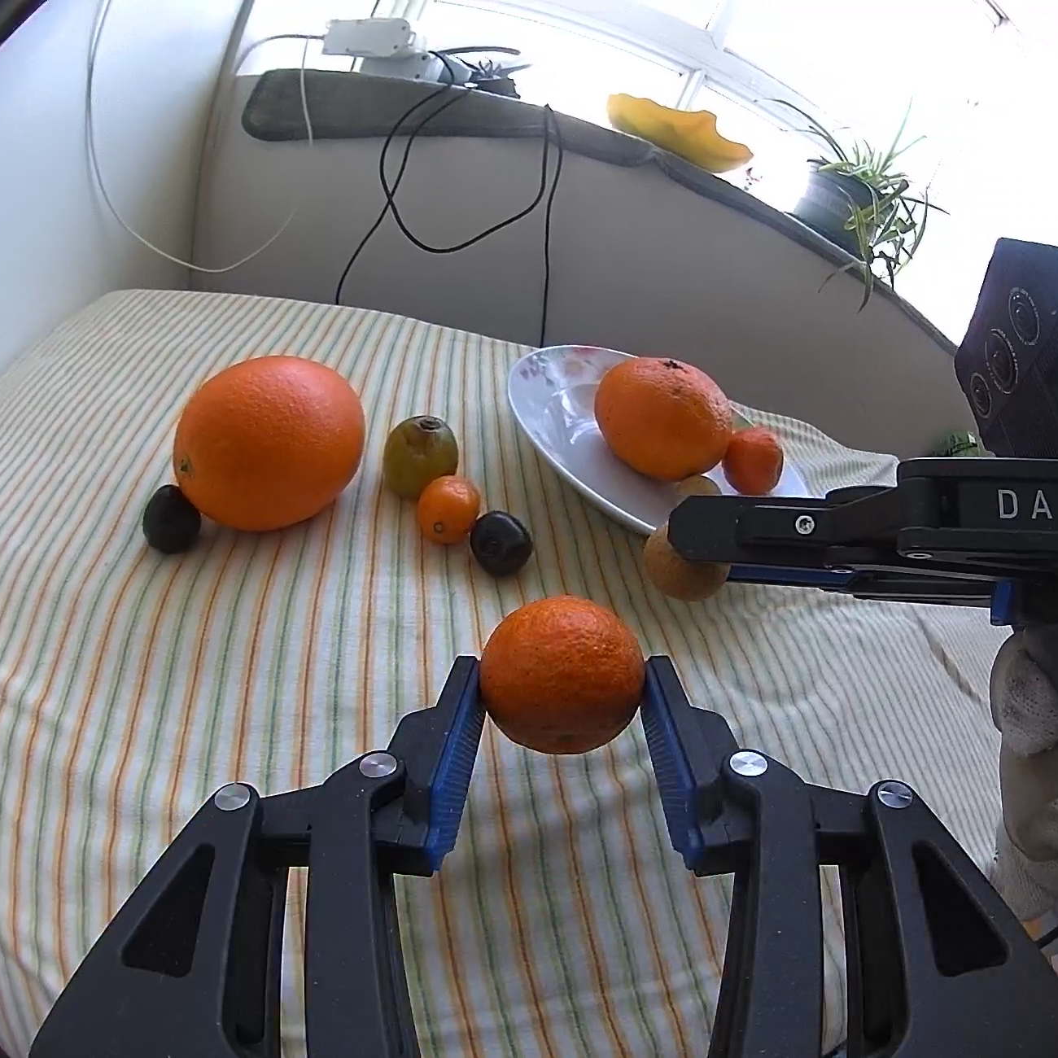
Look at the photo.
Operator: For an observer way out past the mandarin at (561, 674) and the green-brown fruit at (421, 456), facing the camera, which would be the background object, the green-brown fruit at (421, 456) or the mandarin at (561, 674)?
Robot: the mandarin
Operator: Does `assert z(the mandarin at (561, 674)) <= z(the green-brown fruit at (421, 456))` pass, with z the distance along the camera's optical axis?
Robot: yes
